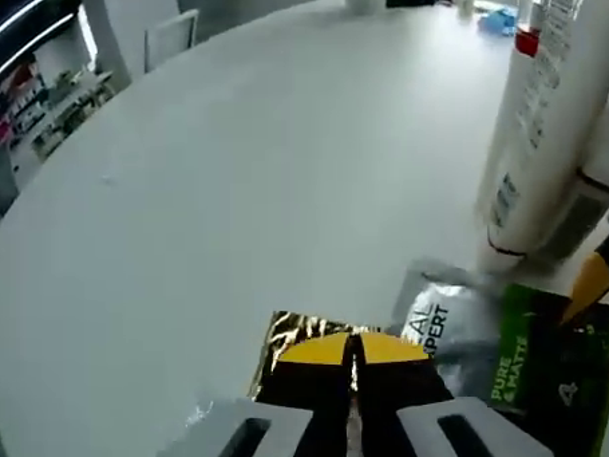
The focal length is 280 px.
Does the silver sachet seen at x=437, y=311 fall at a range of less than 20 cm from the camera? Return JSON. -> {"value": true}
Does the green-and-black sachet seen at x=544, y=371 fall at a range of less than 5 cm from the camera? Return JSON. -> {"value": false}
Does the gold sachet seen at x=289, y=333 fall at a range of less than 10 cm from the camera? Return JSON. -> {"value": false}
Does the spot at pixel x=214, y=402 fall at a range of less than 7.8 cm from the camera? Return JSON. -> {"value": false}
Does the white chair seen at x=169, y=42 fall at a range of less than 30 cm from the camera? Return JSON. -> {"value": false}
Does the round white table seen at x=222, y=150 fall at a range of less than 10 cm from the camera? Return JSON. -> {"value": false}
